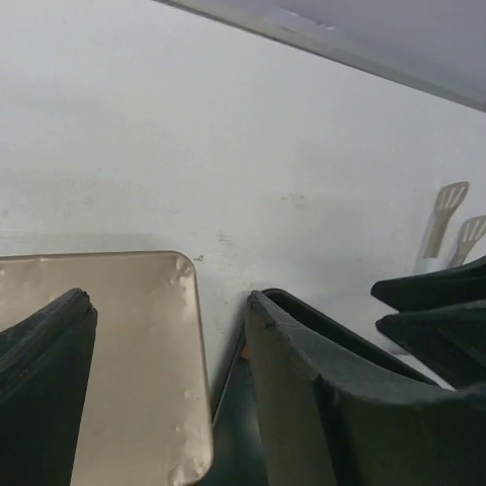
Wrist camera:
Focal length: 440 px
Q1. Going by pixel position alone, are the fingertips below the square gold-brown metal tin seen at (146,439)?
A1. no

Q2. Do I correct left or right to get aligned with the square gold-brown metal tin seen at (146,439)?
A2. left

